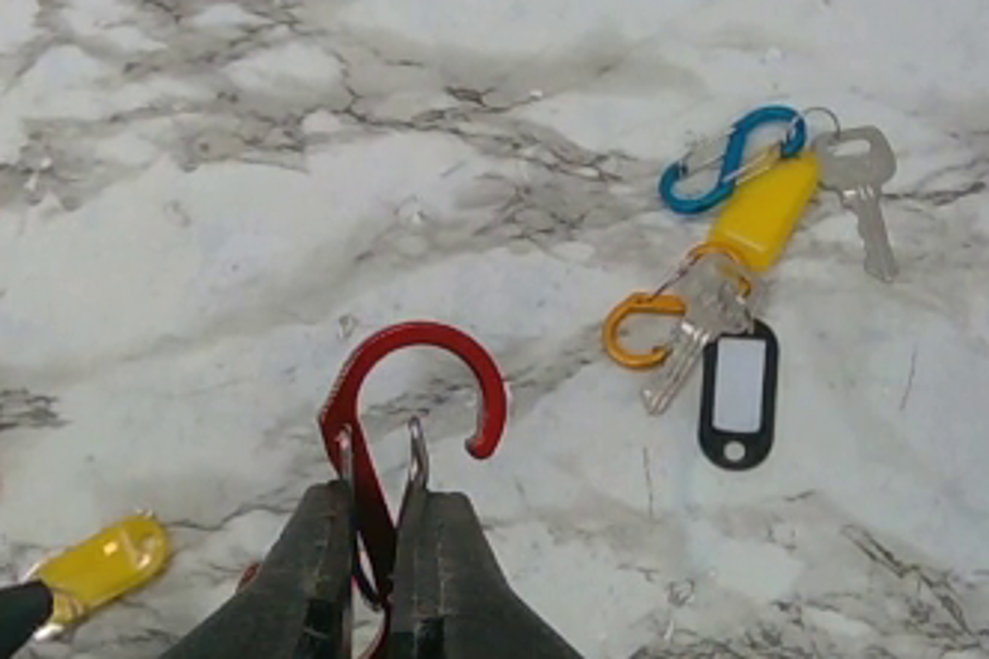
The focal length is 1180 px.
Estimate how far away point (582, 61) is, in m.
0.41
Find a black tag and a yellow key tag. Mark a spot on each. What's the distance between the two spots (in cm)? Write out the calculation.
Black tag: at (743, 362), depth ≈ 36.1 cm
Yellow key tag: at (755, 225), depth ≈ 36.9 cm
Difference in the image plane ≈ 4.4 cm
Depth difference = 36.9 − 36.1 = 0.8 cm
Straight-line distance = √(difference in the image plane² + depth difference²) = √(4.4² + 0.8²) = 4.5 cm
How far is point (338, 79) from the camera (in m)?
0.42
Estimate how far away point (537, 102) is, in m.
0.41
